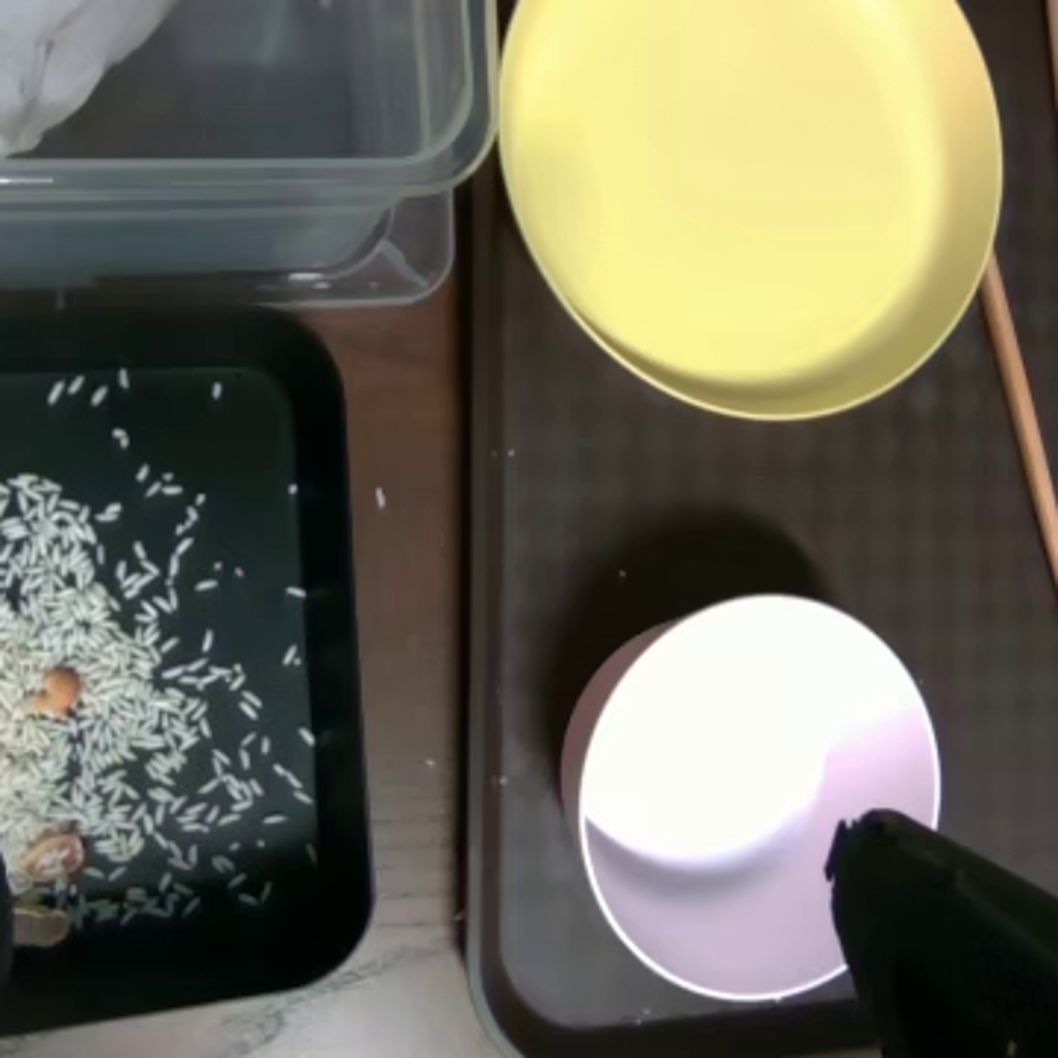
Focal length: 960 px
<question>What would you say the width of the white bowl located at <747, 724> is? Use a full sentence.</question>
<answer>The white bowl located at <747, 724> is roughly 11.4 centimetres across.</answer>
